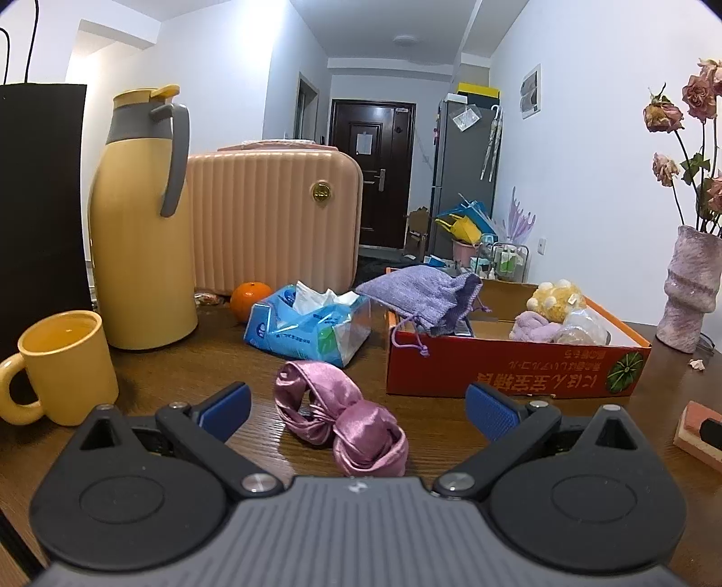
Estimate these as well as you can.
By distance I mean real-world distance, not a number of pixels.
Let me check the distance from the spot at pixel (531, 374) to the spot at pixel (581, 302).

I get 13 cm.

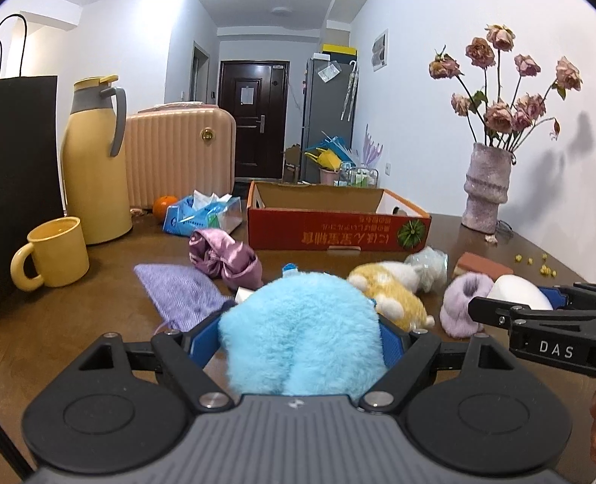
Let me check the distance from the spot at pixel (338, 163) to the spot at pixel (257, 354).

I get 266 cm.

